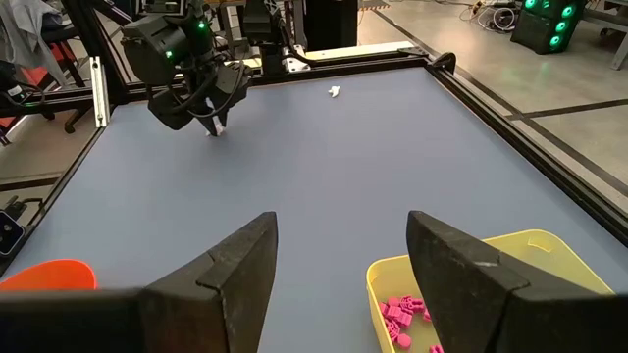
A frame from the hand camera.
[INFO] end effector centering move for the orange bowl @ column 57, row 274: left: 29 cm; down: 16 cm
[INFO] tool-frame planar TCP move to the yellow tray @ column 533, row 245: right: 20 cm; down: 12 cm
[INFO] forward gap from fingertips along the gripper's pointing direction to the orange bowl: 18 cm
